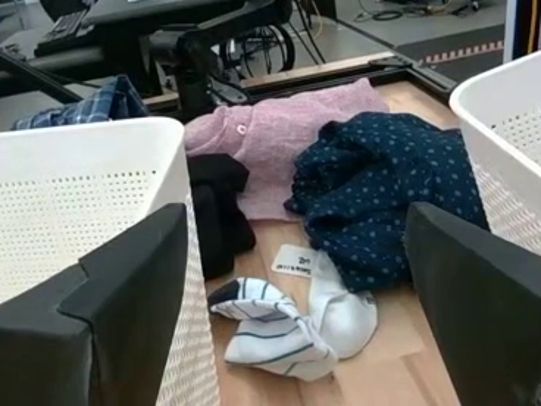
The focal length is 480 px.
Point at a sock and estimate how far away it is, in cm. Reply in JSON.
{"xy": [277, 344], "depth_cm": 33.5}
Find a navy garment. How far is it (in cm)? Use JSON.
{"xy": [384, 162], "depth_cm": 43.1}
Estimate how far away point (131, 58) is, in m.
1.16
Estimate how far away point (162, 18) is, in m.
1.10
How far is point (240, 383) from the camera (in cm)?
33.9
